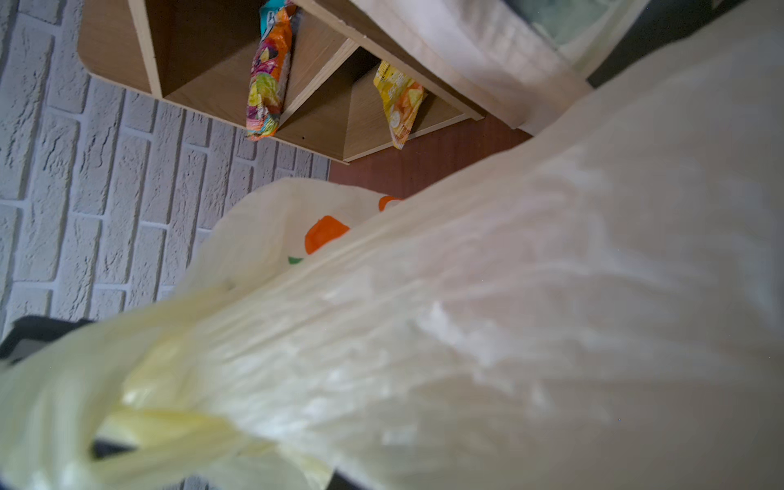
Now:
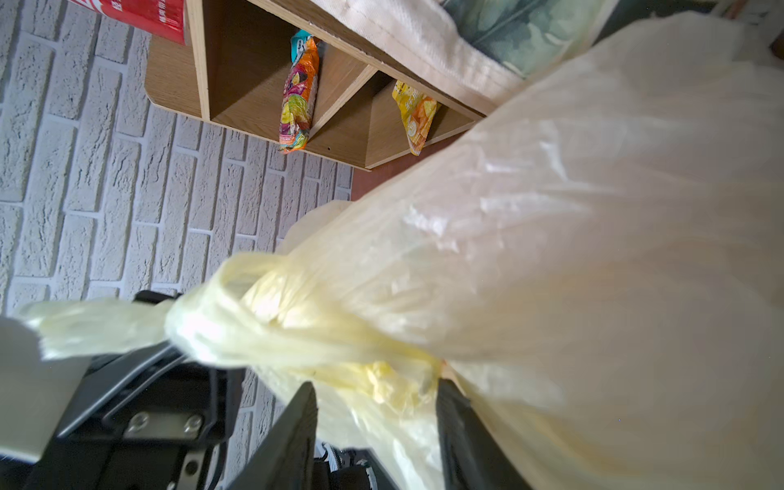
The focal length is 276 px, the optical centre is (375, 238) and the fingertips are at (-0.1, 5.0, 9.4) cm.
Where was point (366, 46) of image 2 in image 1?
[346, 14]
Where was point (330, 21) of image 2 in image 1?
out of view
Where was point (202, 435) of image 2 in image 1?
out of view
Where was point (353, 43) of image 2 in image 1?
[332, 10]
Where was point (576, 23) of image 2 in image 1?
out of view
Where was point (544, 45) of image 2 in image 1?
[586, 4]
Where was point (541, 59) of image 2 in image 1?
[579, 23]
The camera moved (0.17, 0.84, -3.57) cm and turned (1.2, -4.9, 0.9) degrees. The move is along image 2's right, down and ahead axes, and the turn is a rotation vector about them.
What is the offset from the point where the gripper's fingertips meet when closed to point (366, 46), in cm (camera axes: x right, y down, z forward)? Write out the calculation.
Same point in image 1: (346, 14)
Lens distortion: small
With the camera's turn undone = (346, 14) rotated by (-1.2, 4.9, -0.9) degrees = (367, 25)
Shift in y = 25 - 46 = -21 px
Pixels from centre = 25 - 238 = -213 px
Depth = (focal length · move down - pixels from centre · move ahead) / shift = (276 · 0.84 - (-213) · (-3.57)) / (-21) = (231.84 - 760.41) / (-21) = -528.57 / (-21) = 25.2 cm
Right of the camera ≈ -0.9 cm
Down from the camera ≈ -16.5 cm
Offset = (right, down, depth) - fingertips = (-0.9, -16.5, 25.2) - (-0.1, 5.0, 9.4) = (-0.8, -21.5, 15.8) cm
If I closed now, would that point be between the fingertips? no
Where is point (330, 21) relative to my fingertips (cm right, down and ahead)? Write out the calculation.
Same point in image 1: out of view, so can't triangulate
Depth ≈ 23.1 cm
Right of the camera ≈ -3.8 cm
Down from the camera ≈ -17.0 cm
Offset = (right, down, depth) - fingertips = (-3.8, -17.0, 23.1) - (-0.1, 5.0, 9.4) = (-3.7, -22.0, 13.7) cm
If I closed now, would that point be between the fingertips? no
